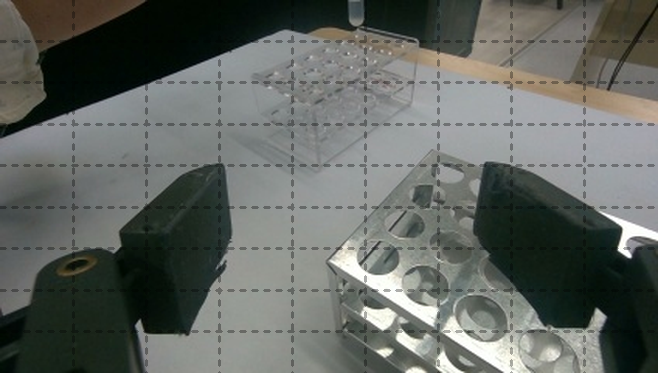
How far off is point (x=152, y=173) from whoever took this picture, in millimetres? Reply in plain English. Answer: Looks like 324 mm.
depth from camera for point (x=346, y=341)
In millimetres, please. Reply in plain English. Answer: About 196 mm.
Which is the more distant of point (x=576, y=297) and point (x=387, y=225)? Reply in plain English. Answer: Point (x=387, y=225), by depth.
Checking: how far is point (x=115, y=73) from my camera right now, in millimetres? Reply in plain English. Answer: Roughly 722 mm.
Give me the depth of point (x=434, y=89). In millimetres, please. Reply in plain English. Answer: Its depth is about 413 mm.
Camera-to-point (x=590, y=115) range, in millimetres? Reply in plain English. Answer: About 352 mm.
